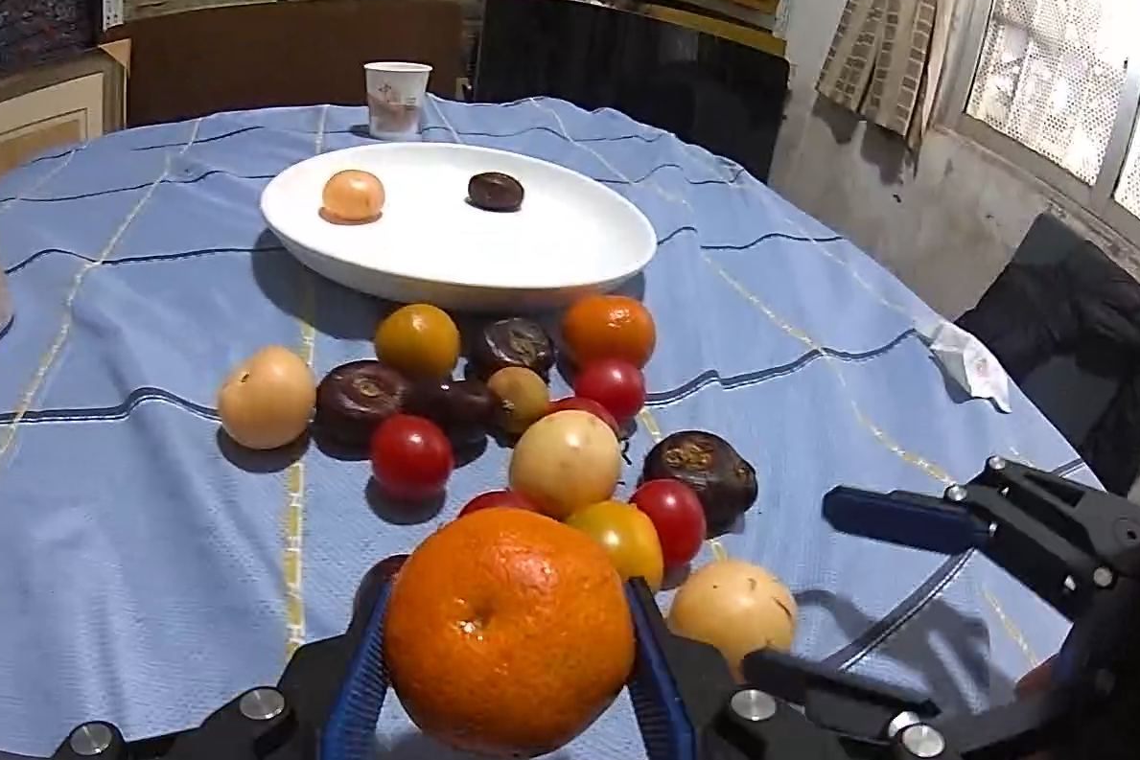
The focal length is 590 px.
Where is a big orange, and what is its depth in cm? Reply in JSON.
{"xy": [510, 632], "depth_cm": 9.1}
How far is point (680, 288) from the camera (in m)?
0.367
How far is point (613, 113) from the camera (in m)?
0.793
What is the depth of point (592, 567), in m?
0.100
